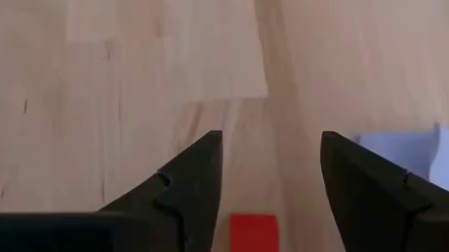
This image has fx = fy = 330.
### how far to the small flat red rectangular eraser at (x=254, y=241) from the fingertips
0.050 m

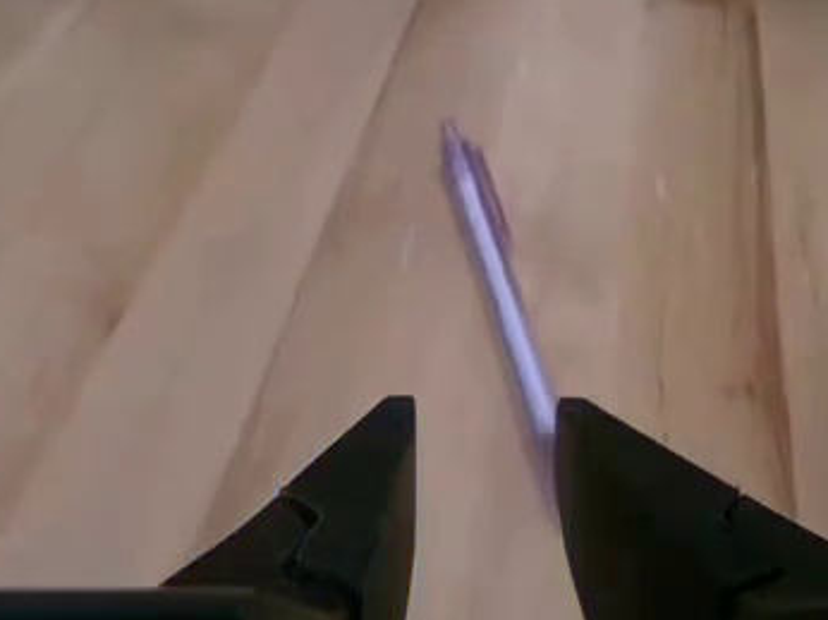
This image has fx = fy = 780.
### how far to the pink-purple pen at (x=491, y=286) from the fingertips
0.121 m

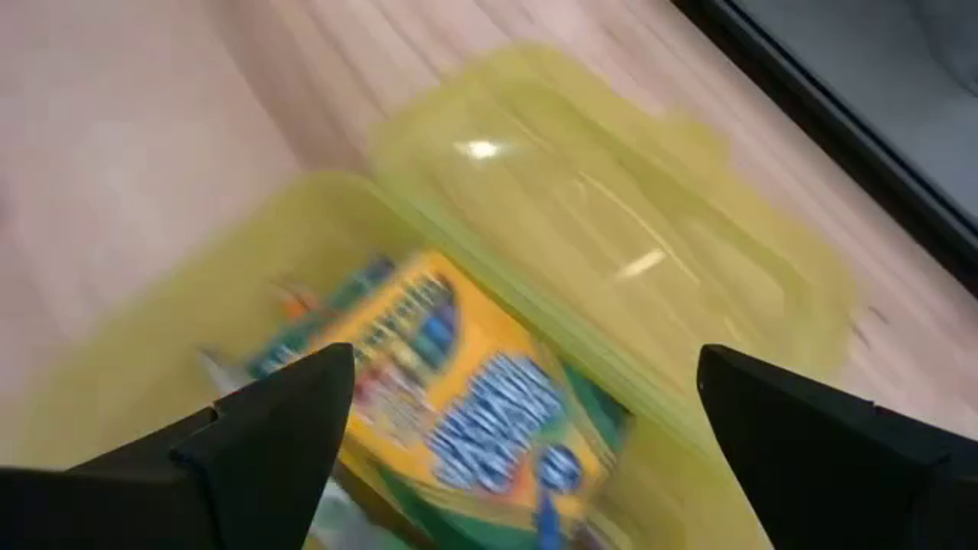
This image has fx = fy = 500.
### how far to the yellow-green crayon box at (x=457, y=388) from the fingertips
0.065 m

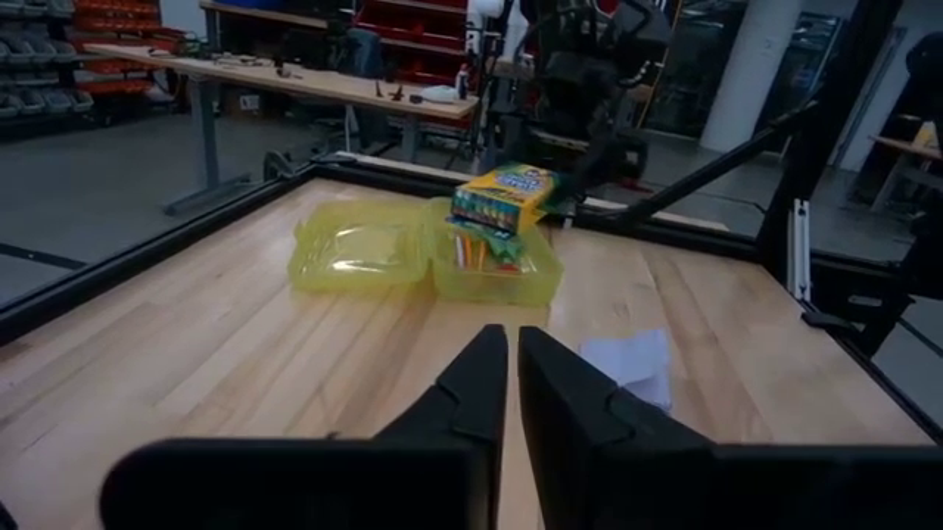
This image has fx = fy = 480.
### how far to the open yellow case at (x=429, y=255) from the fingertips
0.424 m

